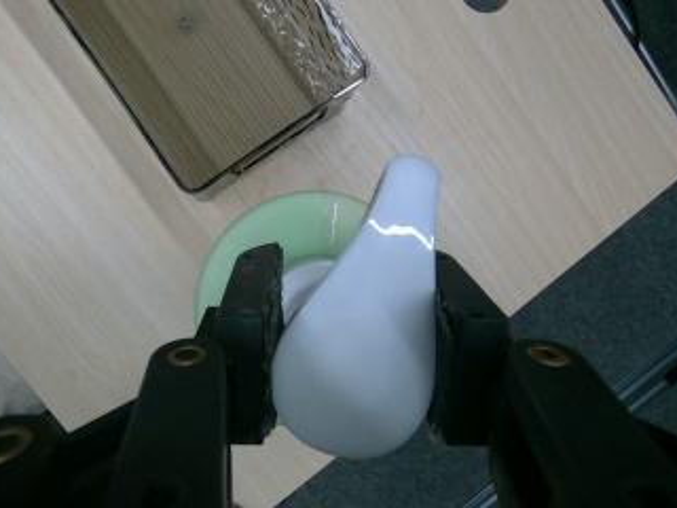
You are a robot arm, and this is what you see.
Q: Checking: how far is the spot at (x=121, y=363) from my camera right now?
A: 0.363 m
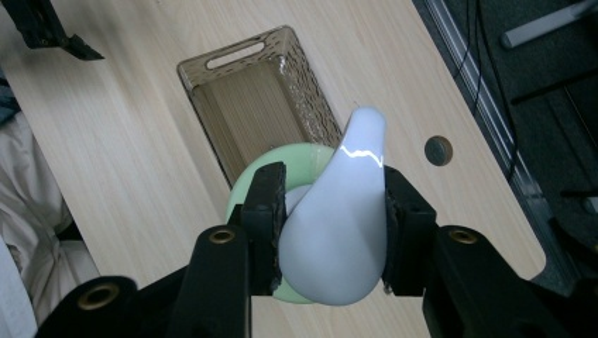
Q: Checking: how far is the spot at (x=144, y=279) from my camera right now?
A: 0.404 m
